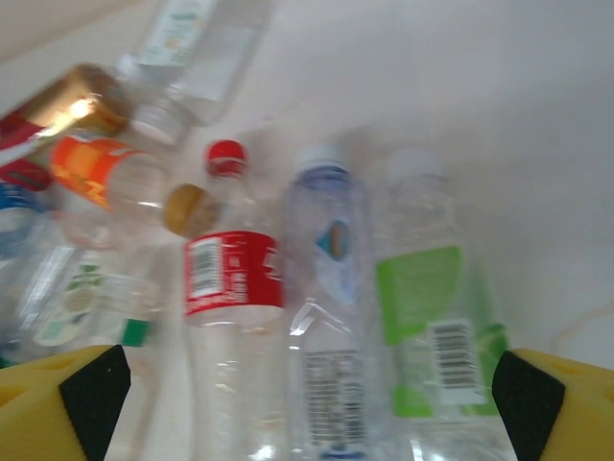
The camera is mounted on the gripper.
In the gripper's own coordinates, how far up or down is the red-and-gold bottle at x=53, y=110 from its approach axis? up by 16 mm
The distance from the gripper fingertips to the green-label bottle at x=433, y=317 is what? 93 mm
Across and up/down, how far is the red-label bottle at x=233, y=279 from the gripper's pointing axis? left by 43 mm, then down by 49 mm
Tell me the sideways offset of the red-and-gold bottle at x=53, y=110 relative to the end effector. left by 237 mm
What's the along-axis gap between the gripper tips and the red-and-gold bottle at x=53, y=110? 286 mm
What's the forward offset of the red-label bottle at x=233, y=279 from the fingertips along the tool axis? 110 mm
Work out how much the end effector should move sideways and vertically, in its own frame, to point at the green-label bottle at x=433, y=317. right by 55 mm, then down by 38 mm
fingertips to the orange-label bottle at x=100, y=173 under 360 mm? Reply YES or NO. YES
